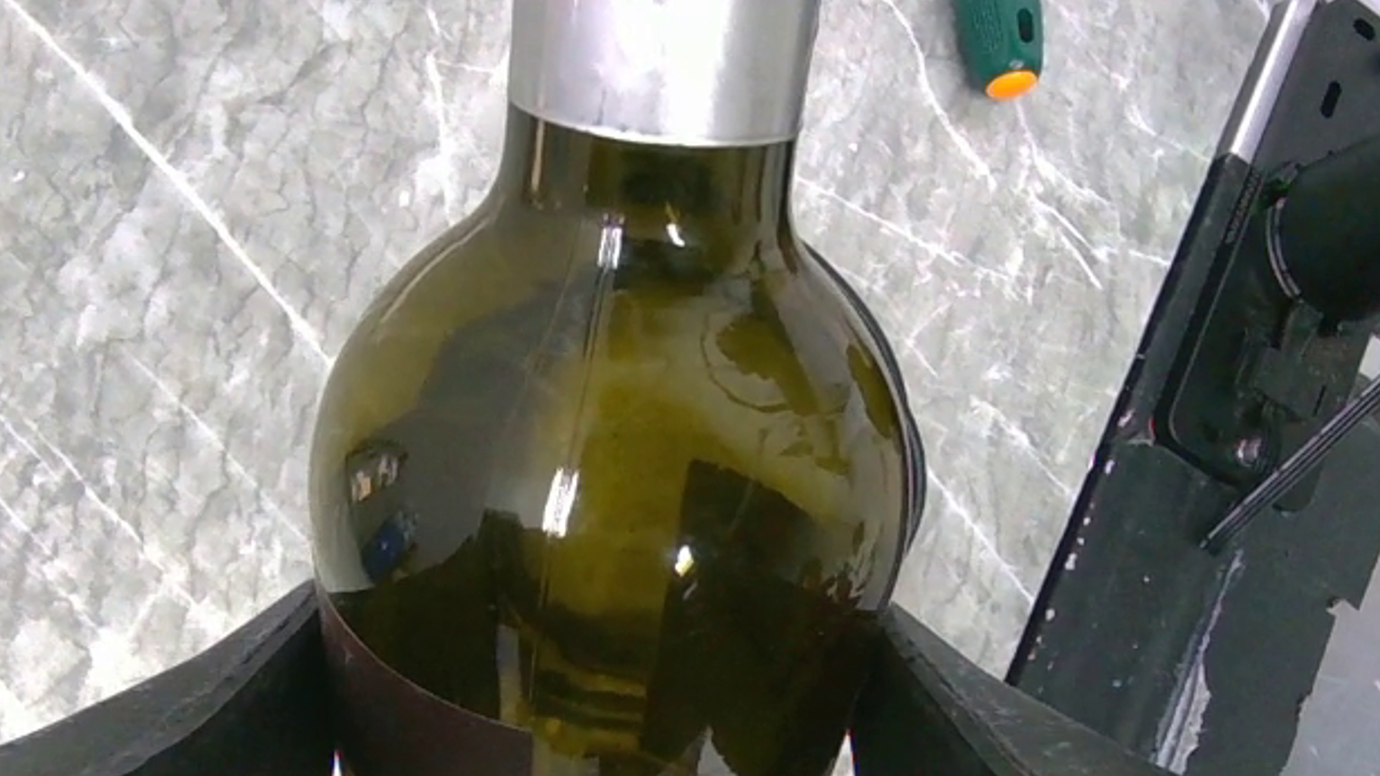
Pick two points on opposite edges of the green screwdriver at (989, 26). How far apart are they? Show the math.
Physical span ~ 2.9 cm
Endpoints: (954, 26), (1042, 26)
Span in the image = 1042 - 954 = 88 px
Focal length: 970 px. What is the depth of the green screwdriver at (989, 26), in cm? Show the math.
Distance from the camera = focal length * physical span / span in the image = 970 * 2.9 / 88 = 32.0 cm
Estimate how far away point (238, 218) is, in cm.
28.3
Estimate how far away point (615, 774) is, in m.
0.100
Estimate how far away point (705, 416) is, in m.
0.090
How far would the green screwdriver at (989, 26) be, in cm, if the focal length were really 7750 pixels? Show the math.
Distance from the camera = focal length * physical span / span in the image = 7750 * 2.9 / 88 = 255.4 cm
